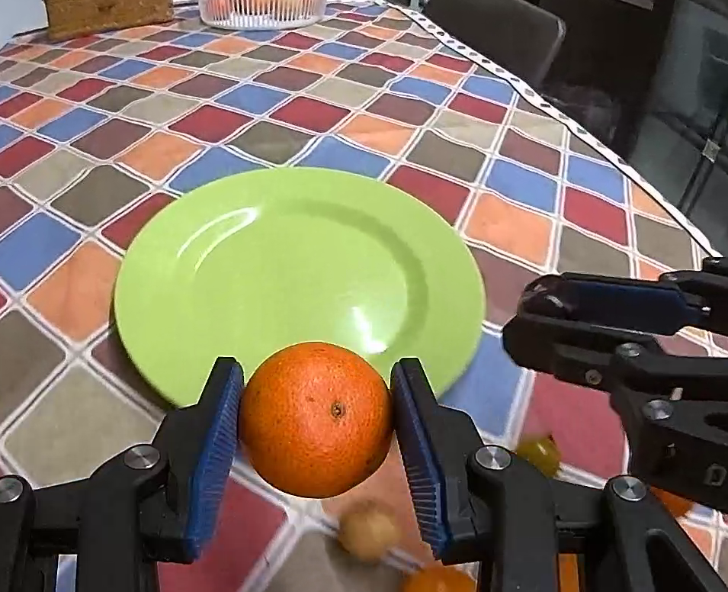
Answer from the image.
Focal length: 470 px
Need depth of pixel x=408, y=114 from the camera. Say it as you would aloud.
Forty-nine centimetres
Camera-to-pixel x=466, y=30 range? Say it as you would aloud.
Seventy-three centimetres
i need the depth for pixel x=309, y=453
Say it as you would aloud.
Ten centimetres
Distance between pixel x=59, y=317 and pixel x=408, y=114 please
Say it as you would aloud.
Forty centimetres
